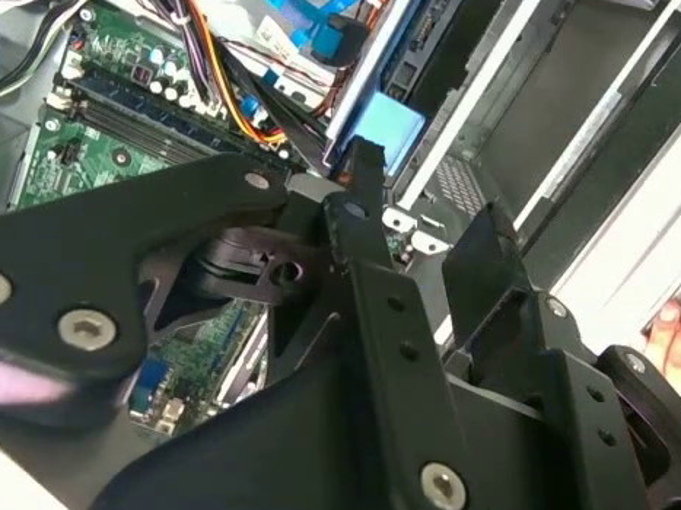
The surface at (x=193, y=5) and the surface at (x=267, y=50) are 4.1 cm apart.
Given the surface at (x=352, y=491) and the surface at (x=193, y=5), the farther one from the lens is the surface at (x=193, y=5).
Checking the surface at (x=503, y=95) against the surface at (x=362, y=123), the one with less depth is the surface at (x=362, y=123).
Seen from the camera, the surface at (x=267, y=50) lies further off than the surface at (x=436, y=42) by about 9.7 cm.
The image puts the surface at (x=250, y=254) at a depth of 11.3 cm.
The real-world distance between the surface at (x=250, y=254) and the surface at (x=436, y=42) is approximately 12.8 cm.
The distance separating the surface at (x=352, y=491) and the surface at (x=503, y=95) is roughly 33.0 cm.
